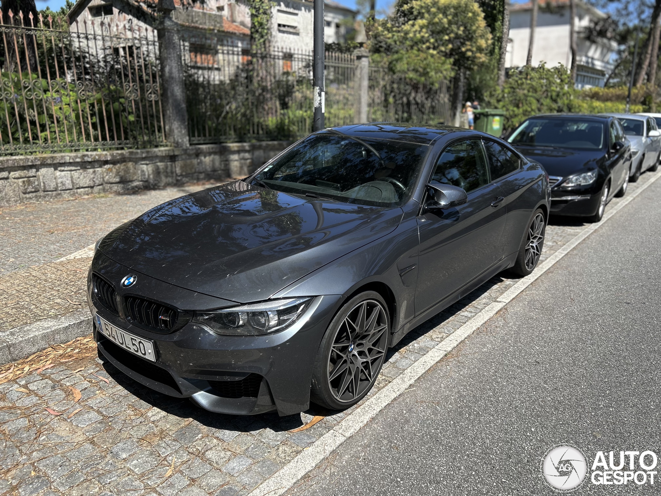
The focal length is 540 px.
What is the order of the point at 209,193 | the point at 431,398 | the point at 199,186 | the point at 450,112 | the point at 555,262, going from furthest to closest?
the point at 450,112
the point at 199,186
the point at 555,262
the point at 209,193
the point at 431,398

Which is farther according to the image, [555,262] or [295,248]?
[555,262]

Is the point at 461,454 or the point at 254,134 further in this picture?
the point at 254,134

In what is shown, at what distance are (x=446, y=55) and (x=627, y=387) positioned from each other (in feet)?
59.4

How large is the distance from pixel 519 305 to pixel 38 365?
163 inches

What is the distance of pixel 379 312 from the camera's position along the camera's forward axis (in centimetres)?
344

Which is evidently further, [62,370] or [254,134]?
[254,134]

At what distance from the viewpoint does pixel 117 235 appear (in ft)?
12.0

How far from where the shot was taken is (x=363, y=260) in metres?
3.21

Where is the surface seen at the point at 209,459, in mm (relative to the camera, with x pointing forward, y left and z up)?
(2881, 650, -1136)

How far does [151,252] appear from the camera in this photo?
3.22 metres

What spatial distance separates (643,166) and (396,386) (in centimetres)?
1233

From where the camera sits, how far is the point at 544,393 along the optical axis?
3.62 meters

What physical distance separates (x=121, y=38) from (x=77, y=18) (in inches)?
30.6

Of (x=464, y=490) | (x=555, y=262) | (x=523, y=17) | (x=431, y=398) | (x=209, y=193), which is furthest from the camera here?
(x=523, y=17)

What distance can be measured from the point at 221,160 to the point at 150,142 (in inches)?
58.5

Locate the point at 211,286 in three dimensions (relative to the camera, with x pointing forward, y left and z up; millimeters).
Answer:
(2832, 628, -204)

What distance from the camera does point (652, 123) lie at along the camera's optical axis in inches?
533

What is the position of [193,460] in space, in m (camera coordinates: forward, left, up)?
(2.87, 0.73, -1.14)

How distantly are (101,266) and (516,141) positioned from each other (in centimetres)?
772

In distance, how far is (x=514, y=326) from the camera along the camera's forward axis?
15.4ft

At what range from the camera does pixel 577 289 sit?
18.3ft

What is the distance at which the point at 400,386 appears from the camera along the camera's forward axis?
12.0 ft
